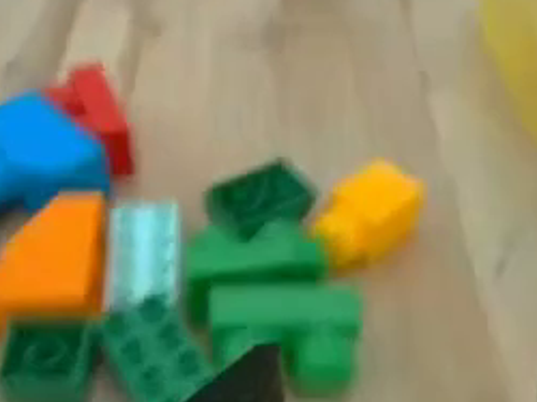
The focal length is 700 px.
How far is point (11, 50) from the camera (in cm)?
43.9
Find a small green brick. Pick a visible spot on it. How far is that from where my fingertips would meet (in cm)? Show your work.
Where the fingertips would meet: pixel (421, 373), depth: about 10.9 cm
Small green brick: pixel (157, 362), depth: about 27.8 cm
Ahead = object depth - fingertip depth = 27.8 - 10.9 = 16.9 cm
Right of the fingertips: about -8.9 cm
Down from the fingertips: about 2.4 cm
Distance = sqrt(ahead^2 + right^2 + down^2) = sqrt(16.9^2 + (-8.9)^2 + 2.4^2) = 19.3 cm
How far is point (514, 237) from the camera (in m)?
0.381
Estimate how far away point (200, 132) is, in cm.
40.7
